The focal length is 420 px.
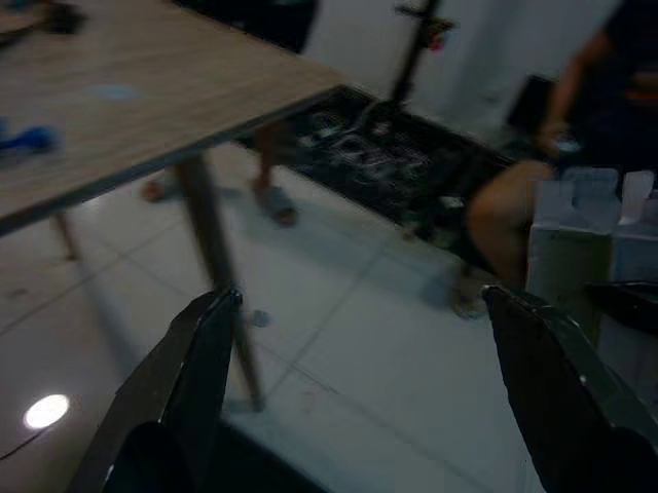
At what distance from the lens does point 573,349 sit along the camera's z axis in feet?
0.244

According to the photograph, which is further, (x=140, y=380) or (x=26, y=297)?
(x=26, y=297)

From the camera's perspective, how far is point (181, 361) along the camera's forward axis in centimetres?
7.3

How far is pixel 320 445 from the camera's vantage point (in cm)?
88.3

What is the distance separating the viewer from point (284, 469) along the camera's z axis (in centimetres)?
83.7

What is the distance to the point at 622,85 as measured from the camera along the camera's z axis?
1.026 meters

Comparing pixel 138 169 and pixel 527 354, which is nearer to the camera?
pixel 527 354

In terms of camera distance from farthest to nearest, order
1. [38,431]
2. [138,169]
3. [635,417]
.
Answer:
1. [38,431]
2. [138,169]
3. [635,417]

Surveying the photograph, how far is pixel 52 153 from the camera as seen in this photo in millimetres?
293

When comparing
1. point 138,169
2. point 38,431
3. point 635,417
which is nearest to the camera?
point 635,417

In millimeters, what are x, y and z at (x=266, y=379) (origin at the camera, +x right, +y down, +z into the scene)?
(-152, 310, 958)

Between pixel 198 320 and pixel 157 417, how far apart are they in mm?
21

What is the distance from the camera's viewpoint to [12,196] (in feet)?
0.845

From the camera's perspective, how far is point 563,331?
0.078 meters

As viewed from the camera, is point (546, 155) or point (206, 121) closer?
point (206, 121)

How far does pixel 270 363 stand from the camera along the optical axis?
989 mm

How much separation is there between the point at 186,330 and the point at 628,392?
0.077 metres

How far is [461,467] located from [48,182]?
3.142 feet

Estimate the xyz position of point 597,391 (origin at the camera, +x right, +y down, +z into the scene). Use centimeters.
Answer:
(4.3, 2.4, 6.8)

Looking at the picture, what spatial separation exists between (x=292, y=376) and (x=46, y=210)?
79.2cm

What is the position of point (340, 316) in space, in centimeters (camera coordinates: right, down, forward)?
(2.1, 19.6, 113.5)

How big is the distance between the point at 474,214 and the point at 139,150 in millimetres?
863

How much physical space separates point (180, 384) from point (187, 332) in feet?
0.041
